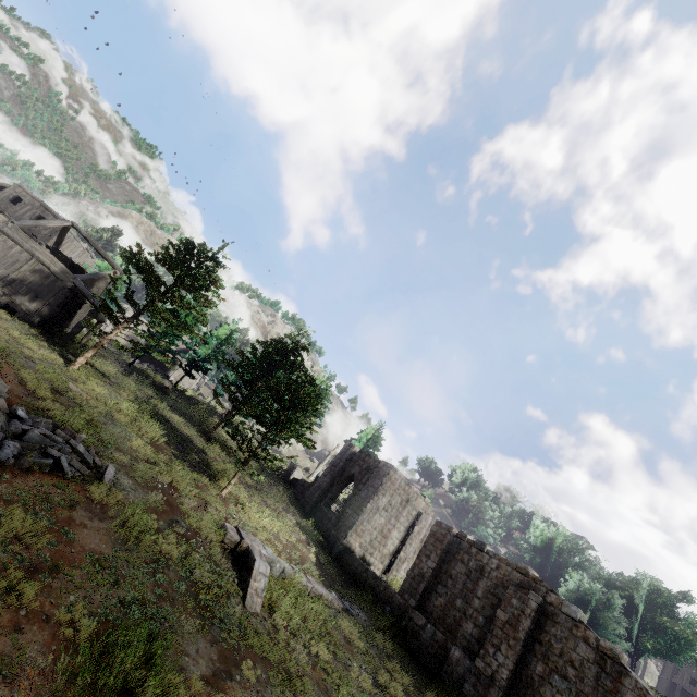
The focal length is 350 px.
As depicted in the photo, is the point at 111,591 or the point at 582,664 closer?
the point at 111,591

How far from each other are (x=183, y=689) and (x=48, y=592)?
10.5ft

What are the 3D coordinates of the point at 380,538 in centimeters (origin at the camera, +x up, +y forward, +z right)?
(-1325, 2430, 224)

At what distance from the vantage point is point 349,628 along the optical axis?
1355 cm

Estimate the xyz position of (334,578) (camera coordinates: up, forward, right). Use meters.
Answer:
(-12.27, 18.56, -0.73)

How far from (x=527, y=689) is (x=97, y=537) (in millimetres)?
15636

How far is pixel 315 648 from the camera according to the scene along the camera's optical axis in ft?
36.3

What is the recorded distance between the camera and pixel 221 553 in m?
12.2

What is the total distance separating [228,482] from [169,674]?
11139 millimetres

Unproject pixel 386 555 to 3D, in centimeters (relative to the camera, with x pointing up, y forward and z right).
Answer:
(-1467, 2464, 266)

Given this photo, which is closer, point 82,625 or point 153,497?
point 82,625

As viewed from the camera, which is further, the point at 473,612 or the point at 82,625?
the point at 473,612

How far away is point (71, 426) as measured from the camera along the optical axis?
12.3 meters

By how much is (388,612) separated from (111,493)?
48.0 ft

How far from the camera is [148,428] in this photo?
17.8 metres

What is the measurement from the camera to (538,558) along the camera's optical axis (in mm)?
47500

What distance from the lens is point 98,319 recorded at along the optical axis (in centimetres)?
2475

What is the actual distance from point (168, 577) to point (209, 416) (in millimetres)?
30466

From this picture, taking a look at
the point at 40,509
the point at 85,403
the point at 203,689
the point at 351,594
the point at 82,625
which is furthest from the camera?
the point at 351,594

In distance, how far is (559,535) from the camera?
4947 cm

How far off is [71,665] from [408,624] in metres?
15.6

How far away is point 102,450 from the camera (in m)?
13.1

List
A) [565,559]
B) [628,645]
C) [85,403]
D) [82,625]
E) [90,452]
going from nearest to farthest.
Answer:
[82,625] → [90,452] → [85,403] → [628,645] → [565,559]
